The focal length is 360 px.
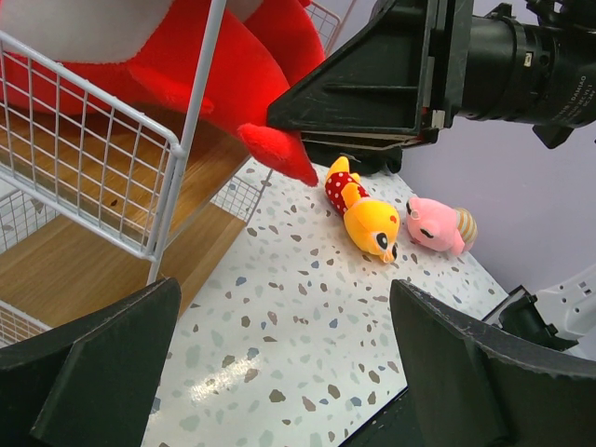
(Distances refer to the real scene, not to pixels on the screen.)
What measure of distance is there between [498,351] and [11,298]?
429 mm

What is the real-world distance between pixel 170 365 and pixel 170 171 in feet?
0.999

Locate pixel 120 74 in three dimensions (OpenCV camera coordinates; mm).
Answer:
(-103, -85, 201)

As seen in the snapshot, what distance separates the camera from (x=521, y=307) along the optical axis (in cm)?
51.9

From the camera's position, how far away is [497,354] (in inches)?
2.89

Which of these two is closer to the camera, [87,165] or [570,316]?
[87,165]

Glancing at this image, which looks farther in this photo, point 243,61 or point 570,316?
point 570,316

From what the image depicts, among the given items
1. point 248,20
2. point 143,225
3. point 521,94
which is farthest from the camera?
point 248,20

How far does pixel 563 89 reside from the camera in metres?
0.208

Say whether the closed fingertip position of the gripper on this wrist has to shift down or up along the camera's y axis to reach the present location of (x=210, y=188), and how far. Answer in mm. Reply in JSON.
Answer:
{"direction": "up", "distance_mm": 48}

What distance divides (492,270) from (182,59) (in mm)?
843

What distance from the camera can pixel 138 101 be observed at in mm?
220

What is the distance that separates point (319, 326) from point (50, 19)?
17.21 inches

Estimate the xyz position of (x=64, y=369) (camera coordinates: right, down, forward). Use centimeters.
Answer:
(-5.0, 3.0, 7.6)

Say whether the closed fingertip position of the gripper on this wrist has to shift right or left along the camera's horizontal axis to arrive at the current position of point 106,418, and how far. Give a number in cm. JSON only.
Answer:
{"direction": "left", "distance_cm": 4.2}

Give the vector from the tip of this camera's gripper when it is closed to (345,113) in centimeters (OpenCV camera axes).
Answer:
(3.1, -8.6, 5.0)

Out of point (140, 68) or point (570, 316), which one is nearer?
point (140, 68)

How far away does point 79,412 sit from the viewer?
0.081 metres

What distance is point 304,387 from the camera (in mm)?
436

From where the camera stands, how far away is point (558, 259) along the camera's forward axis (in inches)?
29.32

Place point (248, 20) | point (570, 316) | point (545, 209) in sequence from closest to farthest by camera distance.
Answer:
point (248, 20), point (570, 316), point (545, 209)

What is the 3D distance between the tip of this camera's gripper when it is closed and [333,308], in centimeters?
40.7

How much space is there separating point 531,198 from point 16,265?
0.876 meters

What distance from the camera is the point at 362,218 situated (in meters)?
0.612

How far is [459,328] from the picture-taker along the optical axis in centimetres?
9.1

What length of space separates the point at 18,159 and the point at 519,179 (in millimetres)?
848

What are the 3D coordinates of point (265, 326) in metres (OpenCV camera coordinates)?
(-0.049, 0.129, 0.470)
